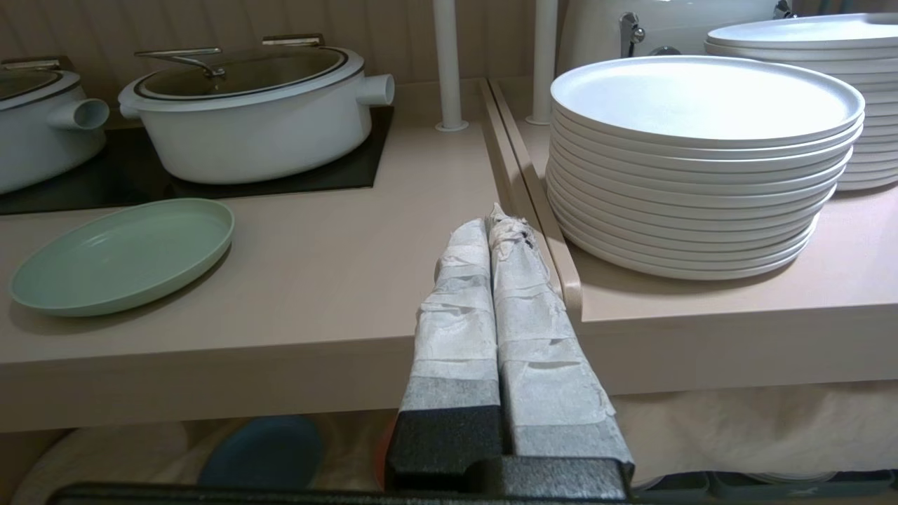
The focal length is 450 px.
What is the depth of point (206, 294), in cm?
39.7
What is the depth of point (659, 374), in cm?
35.3
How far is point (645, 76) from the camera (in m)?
0.423
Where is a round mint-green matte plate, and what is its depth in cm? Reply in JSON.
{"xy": [135, 254], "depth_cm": 45.8}
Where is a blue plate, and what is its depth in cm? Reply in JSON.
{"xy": [266, 458], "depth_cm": 72.3}
